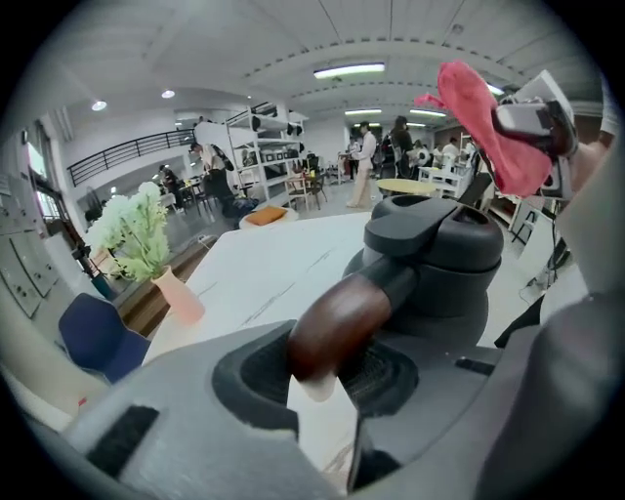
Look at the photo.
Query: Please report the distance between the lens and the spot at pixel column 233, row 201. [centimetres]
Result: The camera is 202.5 centimetres from the spot at pixel column 233, row 201.
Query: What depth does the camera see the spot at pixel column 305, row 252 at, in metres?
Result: Roughly 0.441 metres from the viewpoint.
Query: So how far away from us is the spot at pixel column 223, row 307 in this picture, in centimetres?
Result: Its depth is about 29.5 centimetres.
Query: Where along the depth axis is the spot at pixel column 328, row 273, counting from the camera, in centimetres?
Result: 35.5 centimetres, roughly.
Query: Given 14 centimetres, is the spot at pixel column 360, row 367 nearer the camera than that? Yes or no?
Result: Yes.
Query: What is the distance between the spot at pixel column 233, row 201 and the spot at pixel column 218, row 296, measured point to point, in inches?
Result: My estimate is 83.4 inches.
